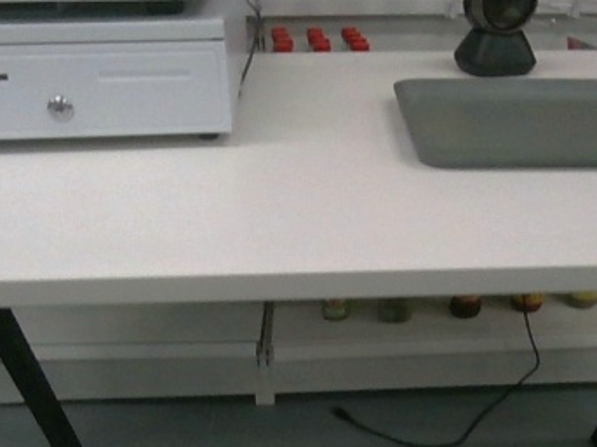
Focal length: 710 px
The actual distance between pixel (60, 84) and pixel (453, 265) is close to 39.9 centimetres.
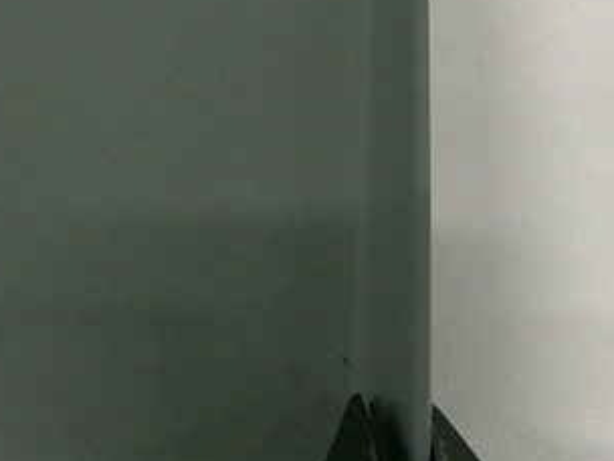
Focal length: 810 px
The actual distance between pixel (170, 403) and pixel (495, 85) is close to 7.8 centimetres.
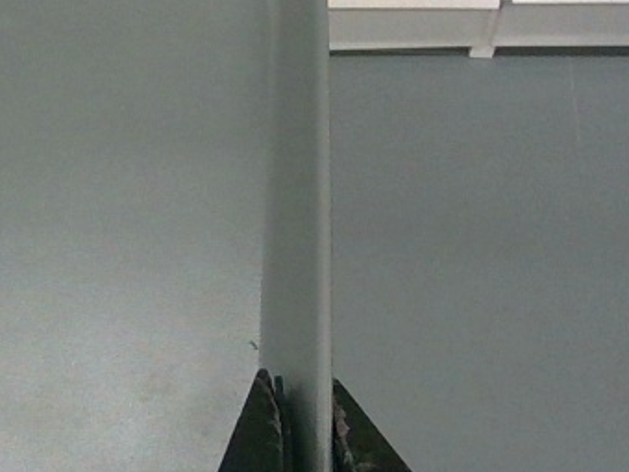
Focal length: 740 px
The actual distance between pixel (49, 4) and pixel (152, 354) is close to 7.3 centimetres.
